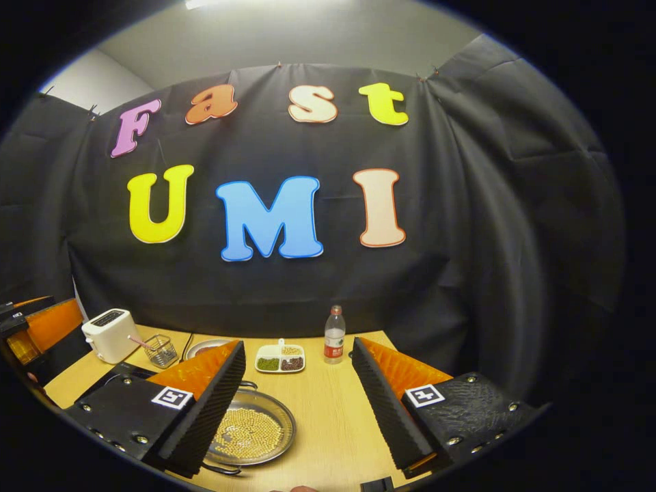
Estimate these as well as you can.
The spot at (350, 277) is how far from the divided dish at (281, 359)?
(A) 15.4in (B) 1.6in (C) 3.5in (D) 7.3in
A
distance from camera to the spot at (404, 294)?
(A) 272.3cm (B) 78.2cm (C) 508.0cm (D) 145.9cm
B
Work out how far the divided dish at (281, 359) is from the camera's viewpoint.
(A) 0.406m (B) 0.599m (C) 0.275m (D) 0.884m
B
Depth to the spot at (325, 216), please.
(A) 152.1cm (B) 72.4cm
B
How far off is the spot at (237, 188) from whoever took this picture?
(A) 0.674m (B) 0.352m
A
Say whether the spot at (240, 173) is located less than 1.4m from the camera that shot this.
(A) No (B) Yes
B
